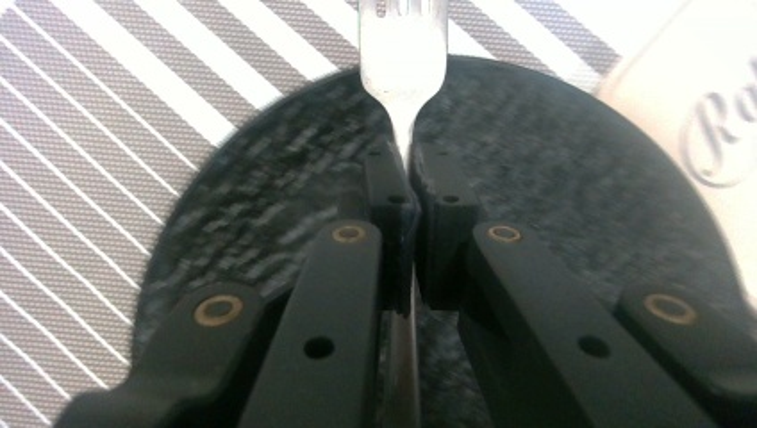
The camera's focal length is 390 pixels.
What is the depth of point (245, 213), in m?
0.137
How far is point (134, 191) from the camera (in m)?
0.158
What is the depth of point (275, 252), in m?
0.140
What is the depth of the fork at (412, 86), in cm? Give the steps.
True size ≈ 2.3 cm
Endpoints: (365, 86), (440, 86)
Size in the image = 440 − 365 = 75 px
Distance = focal length × true size ÷ size in the image = 390 × 2.3 ÷ 75 = 12.0 cm
